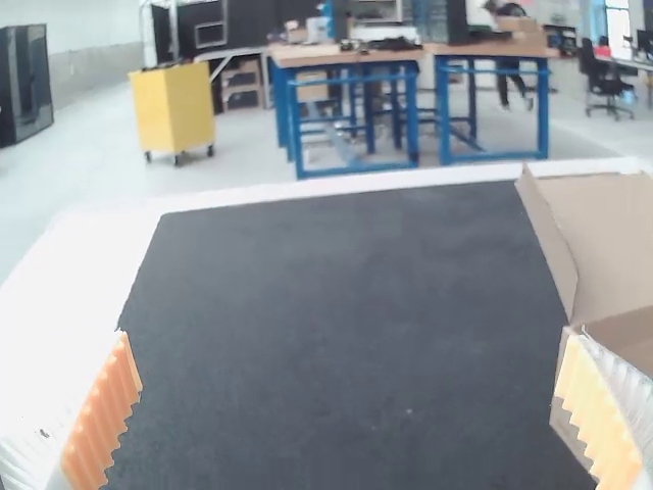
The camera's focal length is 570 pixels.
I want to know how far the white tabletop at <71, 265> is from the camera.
approximately 30.2 inches
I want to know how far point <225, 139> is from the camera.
approximately 221.7 inches
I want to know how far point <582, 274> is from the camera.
approximately 15.6 inches
